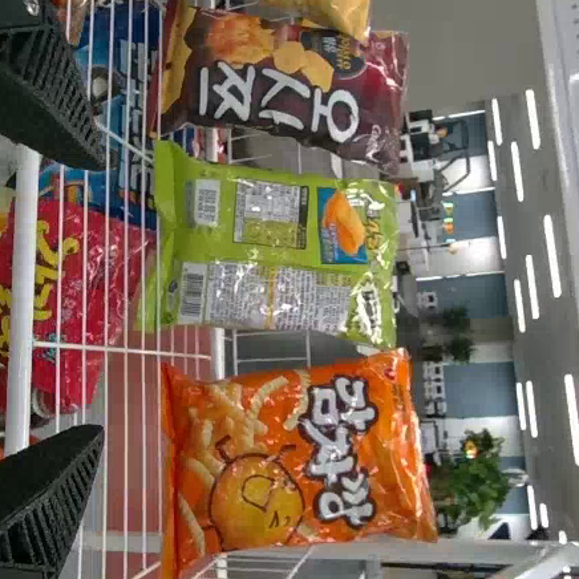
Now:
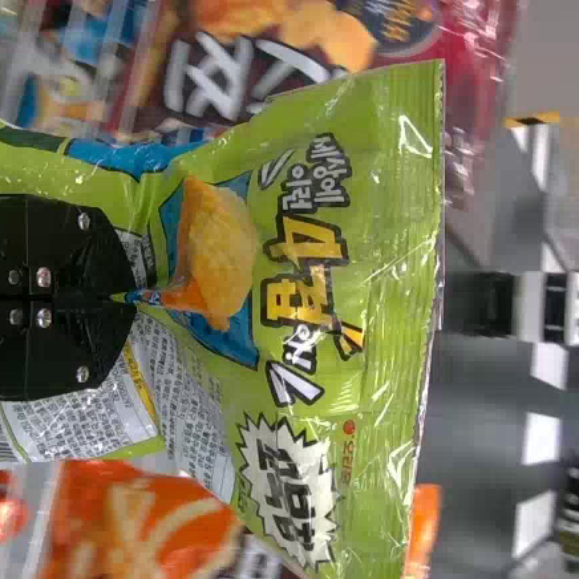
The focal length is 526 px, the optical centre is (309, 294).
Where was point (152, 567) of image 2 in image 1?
[256, 424]
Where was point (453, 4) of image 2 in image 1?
[370, 48]
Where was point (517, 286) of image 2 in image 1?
hidden
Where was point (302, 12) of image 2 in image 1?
[283, 49]
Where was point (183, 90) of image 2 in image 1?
[210, 102]
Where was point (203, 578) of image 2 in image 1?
[292, 422]
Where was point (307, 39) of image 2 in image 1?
[293, 68]
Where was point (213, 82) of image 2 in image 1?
[231, 97]
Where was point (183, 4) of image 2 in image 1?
[195, 41]
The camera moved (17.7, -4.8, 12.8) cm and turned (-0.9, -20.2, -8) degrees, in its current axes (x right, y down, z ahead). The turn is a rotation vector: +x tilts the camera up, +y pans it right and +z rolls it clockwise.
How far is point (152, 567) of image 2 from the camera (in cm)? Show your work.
Same point in image 1: (256, 424)
Lens distortion: small
With the camera's turn undone = (256, 424) rotated by (0.9, 20.2, 8) degrees = (426, 422)
Parallax in x = 426 - 152 = 274 px
Pixels from centre = 426 - 309 = 117 px
Depth = (focal length * move right - pixels from centre * move ahead) / parallax = (526 * 17.7 - 117 * 12.8) / 274 = (9310.2 - 1497.6) / 274 = 7812.6 / 274 = 28.5 cm
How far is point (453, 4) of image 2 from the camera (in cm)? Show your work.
Same point in image 1: (370, 48)
Lens distortion: small
With the camera's turn undone = (370, 48) rotated by (0.9, 20.2, 8) degrees = (617, 32)
Parallax in x = 617 - 453 = 164 px
Pixels from centre = 617 - 309 = 308 px
Depth = (focal length * move right - pixels from centre * move ahead) / parallax = (526 * 17.7 - 308 * 12.8) / 164 = (9310.2 - 3942.4) / 164 = 5367.8 / 164 = 32.7 cm
